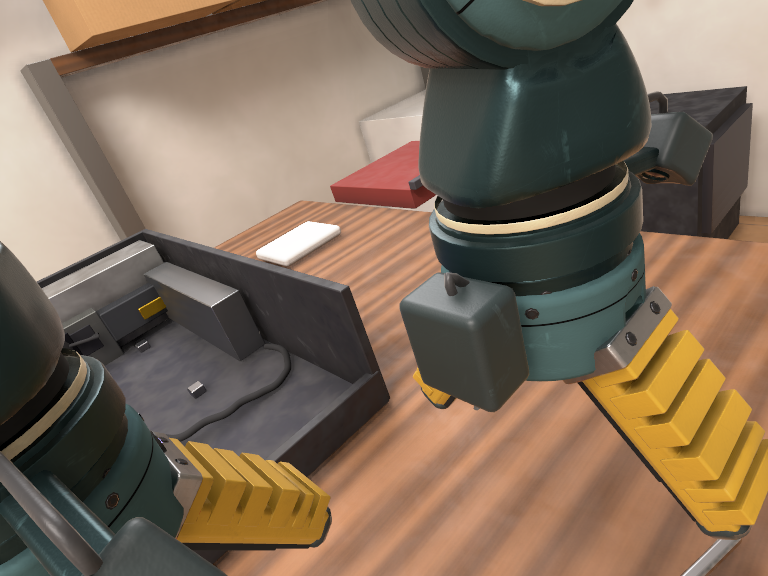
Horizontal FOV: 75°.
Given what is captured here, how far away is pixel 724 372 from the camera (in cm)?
52.3

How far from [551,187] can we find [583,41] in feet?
0.120

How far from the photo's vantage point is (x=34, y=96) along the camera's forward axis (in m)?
1.581

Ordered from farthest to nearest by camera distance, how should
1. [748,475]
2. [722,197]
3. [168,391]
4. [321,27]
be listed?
[321,27], [722,197], [168,391], [748,475]

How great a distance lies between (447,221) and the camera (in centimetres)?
16.1

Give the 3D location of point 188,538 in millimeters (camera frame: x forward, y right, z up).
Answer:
(167, -66, -84)

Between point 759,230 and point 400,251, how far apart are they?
1741 millimetres

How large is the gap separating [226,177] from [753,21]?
2.023 meters

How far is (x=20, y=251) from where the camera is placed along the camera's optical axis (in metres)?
1.628

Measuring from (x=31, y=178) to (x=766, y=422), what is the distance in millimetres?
1950

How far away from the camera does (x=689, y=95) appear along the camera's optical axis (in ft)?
6.175

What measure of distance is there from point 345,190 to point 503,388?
4.095 feet

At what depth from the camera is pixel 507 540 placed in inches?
17.12

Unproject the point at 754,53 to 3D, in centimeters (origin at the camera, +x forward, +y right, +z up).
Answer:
(178.4, 132.8, 84.1)

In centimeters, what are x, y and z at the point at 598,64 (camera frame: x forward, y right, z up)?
(12.6, 5.4, 5.7)

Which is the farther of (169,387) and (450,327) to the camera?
(169,387)

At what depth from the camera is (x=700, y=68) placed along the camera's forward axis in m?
1.920

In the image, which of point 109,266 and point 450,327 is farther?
point 109,266

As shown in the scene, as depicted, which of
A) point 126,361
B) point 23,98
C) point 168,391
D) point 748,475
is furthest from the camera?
point 23,98

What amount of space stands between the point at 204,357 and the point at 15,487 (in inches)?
30.71

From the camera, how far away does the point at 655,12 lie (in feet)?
6.323

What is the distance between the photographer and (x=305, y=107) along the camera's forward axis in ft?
7.338

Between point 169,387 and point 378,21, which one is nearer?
point 378,21
